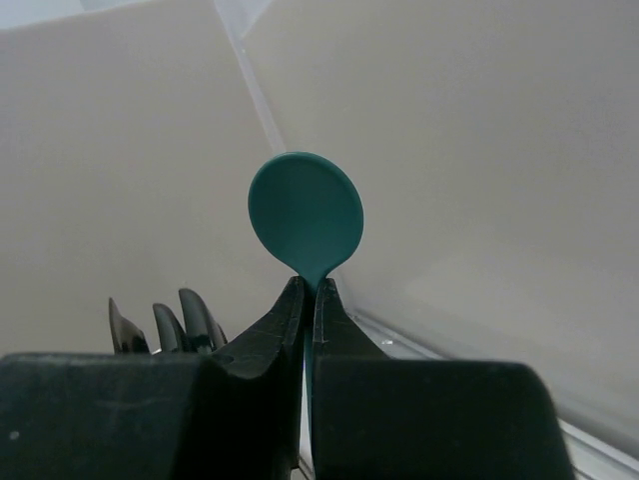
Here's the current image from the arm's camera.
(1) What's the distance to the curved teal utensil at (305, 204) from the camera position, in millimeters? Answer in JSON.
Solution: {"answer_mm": 138}
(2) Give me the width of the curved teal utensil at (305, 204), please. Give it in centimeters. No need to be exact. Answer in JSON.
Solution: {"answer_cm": 4}
